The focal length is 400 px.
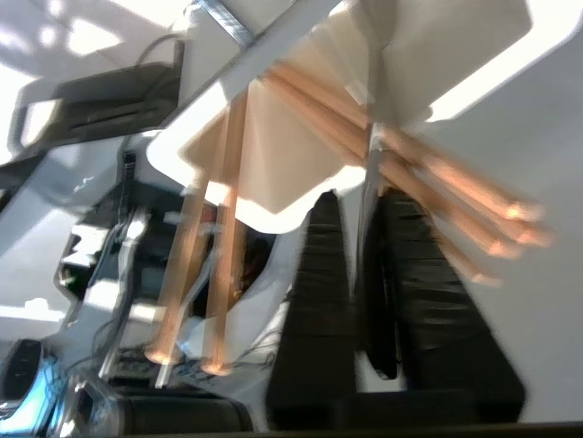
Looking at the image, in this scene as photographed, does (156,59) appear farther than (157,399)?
Yes

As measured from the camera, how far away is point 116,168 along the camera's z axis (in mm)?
565

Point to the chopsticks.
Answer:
[401, 170]

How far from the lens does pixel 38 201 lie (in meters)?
0.595

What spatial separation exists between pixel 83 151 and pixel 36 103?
0.287 m

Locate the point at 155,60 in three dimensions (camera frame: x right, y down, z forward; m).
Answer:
(-0.236, -0.278, 0.718)

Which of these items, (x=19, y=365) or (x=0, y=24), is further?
(x=0, y=24)

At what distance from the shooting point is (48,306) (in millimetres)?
743

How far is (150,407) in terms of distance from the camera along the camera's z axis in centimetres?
45.1

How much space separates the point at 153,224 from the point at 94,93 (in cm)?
27.1

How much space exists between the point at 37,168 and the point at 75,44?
0.804 feet

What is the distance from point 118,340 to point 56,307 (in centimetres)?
12.6

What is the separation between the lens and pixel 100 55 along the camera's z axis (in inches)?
27.62

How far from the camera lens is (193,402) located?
480mm

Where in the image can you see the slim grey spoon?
(370, 164)

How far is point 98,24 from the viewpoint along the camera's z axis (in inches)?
26.30

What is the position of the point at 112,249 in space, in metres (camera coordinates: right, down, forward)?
(-0.318, 0.055, 0.734)

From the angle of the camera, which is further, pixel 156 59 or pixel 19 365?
pixel 156 59

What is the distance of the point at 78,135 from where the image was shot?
0.557 metres
